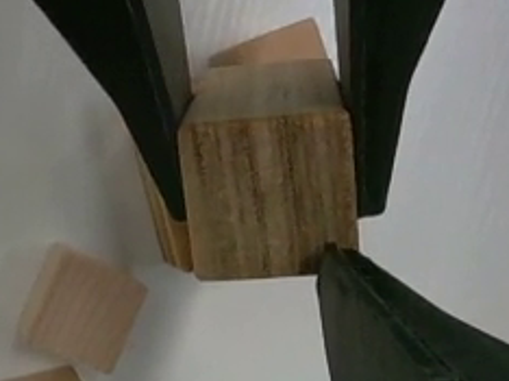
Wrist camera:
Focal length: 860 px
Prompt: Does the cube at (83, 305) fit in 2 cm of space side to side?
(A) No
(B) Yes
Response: (A)

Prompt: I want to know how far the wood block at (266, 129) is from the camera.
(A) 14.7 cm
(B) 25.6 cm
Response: (A)

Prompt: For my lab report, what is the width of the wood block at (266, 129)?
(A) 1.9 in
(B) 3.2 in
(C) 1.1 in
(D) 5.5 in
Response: (C)

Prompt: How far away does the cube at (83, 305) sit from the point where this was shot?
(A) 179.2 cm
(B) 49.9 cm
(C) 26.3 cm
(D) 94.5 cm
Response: (C)

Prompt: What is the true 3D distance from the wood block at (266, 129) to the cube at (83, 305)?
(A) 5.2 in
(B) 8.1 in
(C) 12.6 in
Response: (A)

